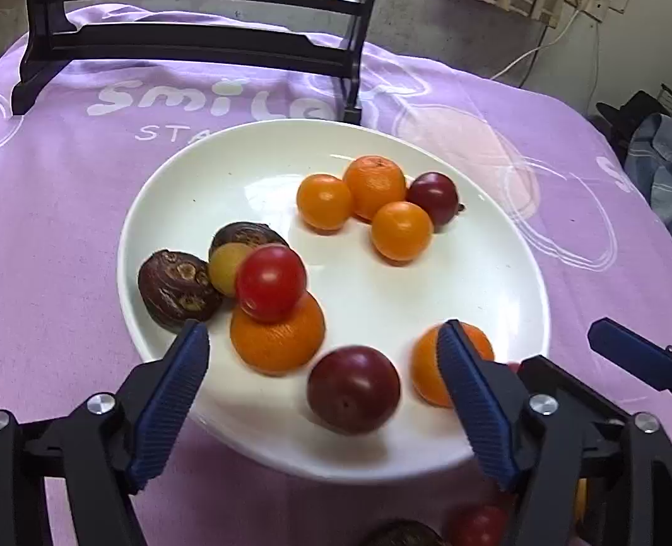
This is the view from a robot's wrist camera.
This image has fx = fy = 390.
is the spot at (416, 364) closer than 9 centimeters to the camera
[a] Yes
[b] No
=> b
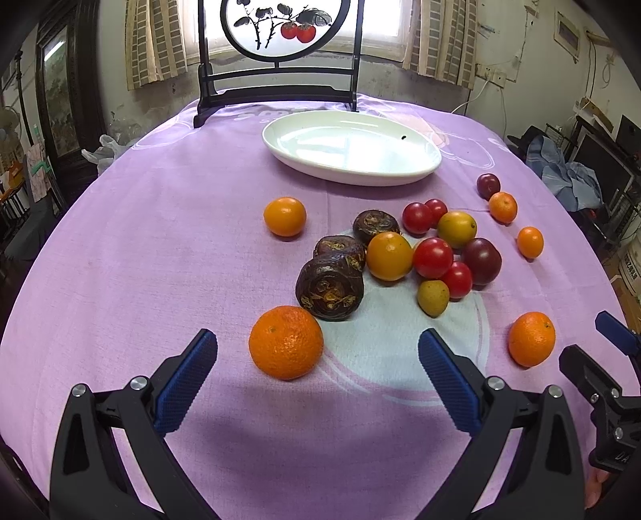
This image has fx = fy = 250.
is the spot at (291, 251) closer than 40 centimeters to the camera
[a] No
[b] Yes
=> b
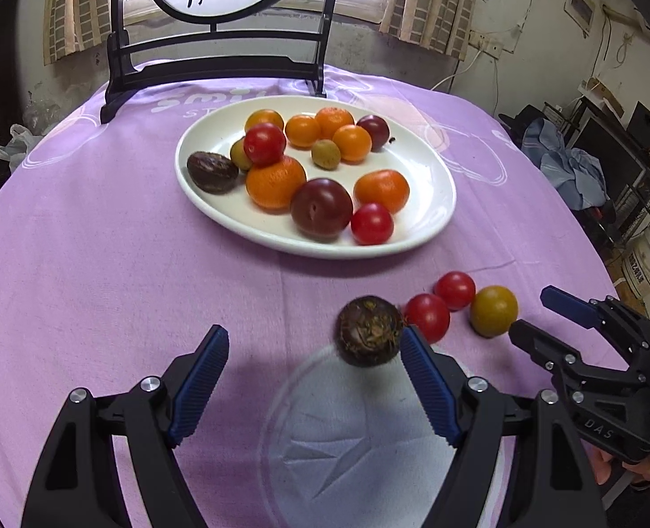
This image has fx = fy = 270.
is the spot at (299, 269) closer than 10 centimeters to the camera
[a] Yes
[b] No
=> b
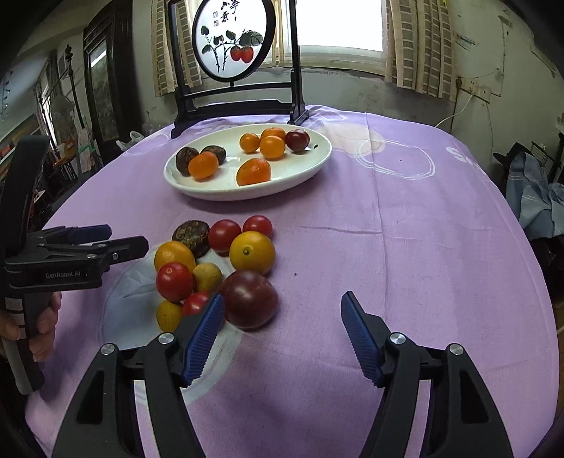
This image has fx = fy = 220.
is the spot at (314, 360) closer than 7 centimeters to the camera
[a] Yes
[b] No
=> b
